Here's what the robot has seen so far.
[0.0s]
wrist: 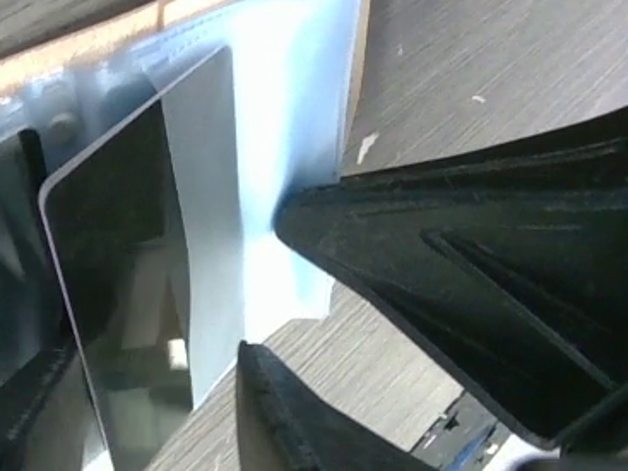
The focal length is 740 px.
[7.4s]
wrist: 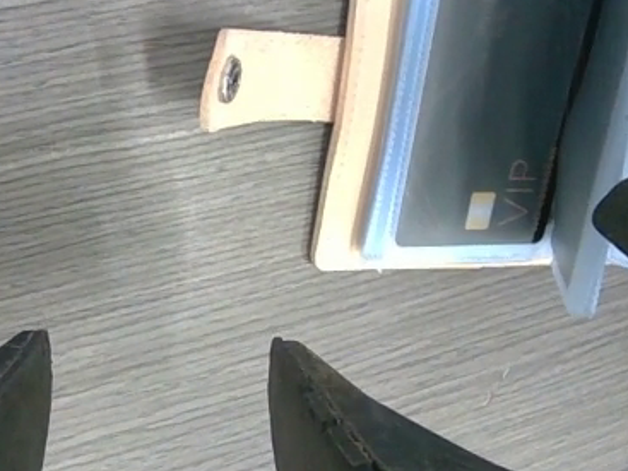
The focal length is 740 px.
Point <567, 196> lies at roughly 23cm from the camera.
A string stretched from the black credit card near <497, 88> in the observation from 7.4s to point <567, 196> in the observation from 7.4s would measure 4cm.
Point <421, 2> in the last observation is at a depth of 19cm.
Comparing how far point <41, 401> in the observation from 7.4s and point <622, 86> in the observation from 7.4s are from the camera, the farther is point <622, 86> in the observation from 7.4s.
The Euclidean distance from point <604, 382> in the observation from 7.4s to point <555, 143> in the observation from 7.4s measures 11cm.
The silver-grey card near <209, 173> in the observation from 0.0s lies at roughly 15cm from the camera.
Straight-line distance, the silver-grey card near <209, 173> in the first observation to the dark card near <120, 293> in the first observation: 3cm.
